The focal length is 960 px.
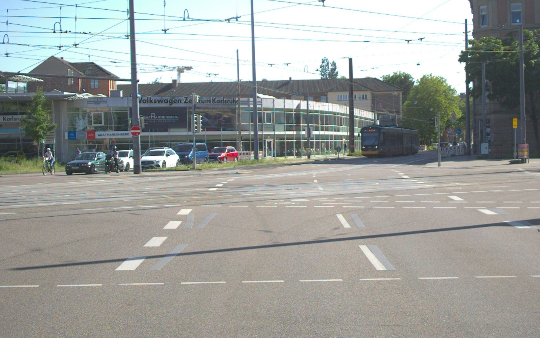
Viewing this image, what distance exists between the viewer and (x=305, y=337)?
7.91 m

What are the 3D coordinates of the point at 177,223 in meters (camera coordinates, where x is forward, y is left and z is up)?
(18.94, 1.79, -1.13)

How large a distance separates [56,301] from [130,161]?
2206 inches

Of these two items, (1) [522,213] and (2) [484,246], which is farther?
(1) [522,213]

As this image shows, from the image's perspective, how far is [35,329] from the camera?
27.2 ft

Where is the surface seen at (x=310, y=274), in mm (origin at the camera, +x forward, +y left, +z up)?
(12007, -522, -1349)

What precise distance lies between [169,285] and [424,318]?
3355 millimetres

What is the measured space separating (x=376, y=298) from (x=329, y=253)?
442cm

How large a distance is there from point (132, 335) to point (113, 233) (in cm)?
936

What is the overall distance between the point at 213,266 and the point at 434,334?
203 inches

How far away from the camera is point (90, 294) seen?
409 inches

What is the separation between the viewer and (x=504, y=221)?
19.3 metres

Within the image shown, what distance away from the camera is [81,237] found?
652 inches

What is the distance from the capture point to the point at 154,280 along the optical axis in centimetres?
1160

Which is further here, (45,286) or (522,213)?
(522,213)

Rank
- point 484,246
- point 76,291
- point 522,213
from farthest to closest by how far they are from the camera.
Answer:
point 522,213, point 484,246, point 76,291

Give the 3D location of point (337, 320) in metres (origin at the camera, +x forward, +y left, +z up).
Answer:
(8.72, -0.63, -1.39)

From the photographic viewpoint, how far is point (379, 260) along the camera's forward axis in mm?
13463

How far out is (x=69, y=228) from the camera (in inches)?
713

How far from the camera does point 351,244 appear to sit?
50.7 feet

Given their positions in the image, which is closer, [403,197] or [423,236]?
[423,236]

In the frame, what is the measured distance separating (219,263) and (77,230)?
563 cm

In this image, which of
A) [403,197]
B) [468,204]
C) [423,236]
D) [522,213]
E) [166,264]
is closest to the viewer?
[166,264]
